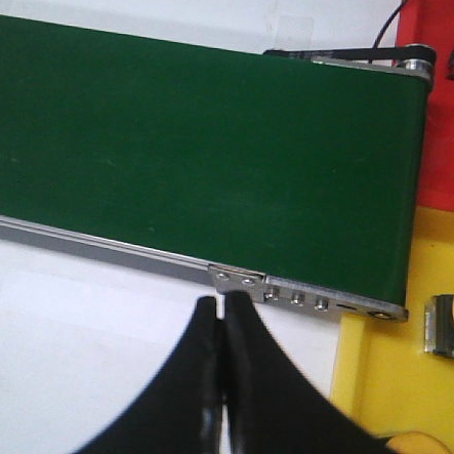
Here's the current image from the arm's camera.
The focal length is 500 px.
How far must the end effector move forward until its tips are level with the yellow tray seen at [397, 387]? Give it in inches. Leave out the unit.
6
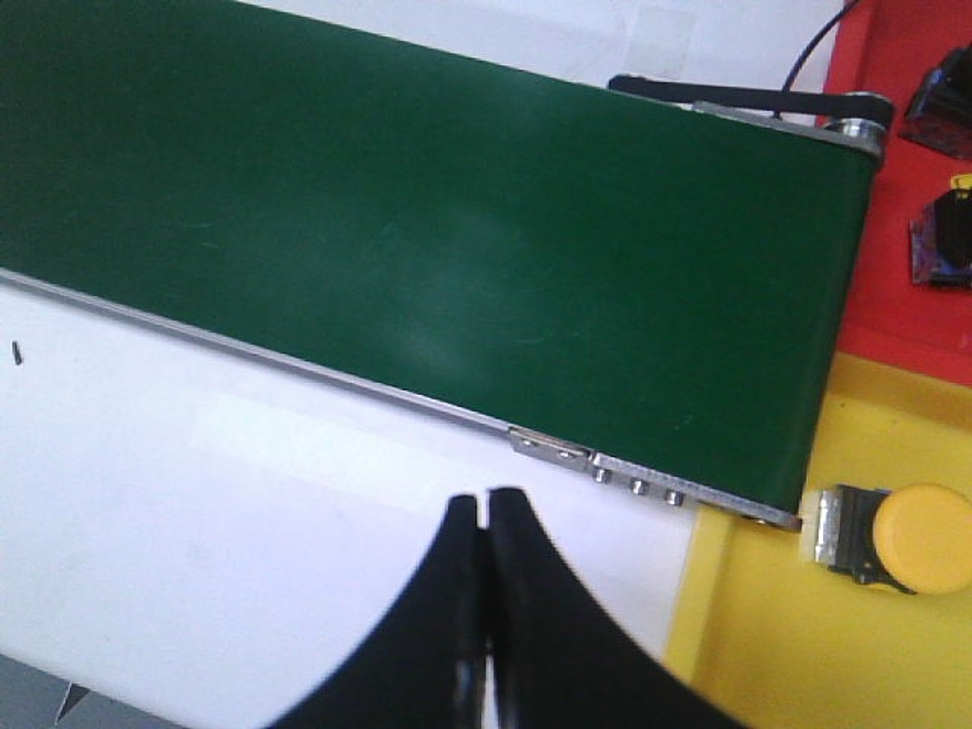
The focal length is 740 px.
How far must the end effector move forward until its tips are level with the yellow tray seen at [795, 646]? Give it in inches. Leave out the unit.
6
